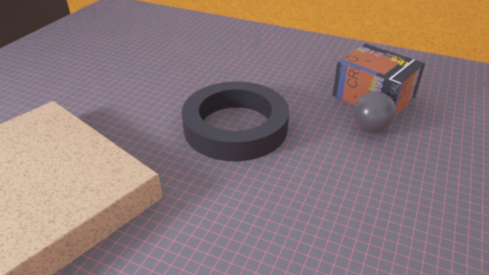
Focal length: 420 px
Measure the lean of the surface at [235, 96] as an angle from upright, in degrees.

0 deg.

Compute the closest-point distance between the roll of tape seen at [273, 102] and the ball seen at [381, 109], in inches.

2.6 inches.

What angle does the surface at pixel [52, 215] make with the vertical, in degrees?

90 deg.

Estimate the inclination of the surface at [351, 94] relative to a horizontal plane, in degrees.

90 deg.

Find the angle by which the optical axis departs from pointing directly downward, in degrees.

52 deg.

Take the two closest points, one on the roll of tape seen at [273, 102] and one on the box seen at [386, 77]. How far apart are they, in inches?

2.9 inches.

